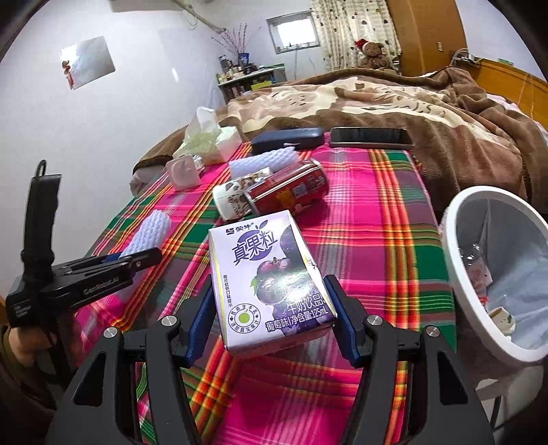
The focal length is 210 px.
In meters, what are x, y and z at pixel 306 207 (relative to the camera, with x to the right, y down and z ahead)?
(0.040, -0.021, 0.222)

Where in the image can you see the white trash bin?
[455,273]

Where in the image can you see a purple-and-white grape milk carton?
(270, 280)

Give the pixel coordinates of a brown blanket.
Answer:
(393, 99)

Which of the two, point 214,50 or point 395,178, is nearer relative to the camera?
point 395,178

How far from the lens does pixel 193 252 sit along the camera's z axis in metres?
0.241

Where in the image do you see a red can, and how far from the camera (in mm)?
(291, 188), 205 mm

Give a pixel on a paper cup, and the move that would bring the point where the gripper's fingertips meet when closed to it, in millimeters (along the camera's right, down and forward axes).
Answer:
(230, 200), offset (-47, -69, 126)

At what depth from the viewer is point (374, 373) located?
1.88 inches

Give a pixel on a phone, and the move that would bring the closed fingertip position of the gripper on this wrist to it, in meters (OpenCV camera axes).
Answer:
(372, 137), offset (0.185, -0.199, 0.192)

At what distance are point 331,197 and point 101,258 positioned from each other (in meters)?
0.277

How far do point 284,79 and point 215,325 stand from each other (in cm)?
263.8

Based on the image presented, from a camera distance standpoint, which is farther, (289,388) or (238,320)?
(289,388)

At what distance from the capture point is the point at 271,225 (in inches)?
4.52

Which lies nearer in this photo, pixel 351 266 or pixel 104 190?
pixel 351 266

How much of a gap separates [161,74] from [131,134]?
0.670 m

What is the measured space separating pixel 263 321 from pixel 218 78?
2.671m

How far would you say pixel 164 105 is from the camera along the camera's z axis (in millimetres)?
1425

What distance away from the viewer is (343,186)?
252 millimetres

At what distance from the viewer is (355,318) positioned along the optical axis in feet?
0.247

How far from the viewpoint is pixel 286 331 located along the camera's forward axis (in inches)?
3.11

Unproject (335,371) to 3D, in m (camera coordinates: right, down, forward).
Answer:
(0.045, 0.097, 0.113)

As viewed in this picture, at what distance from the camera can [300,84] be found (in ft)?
4.239
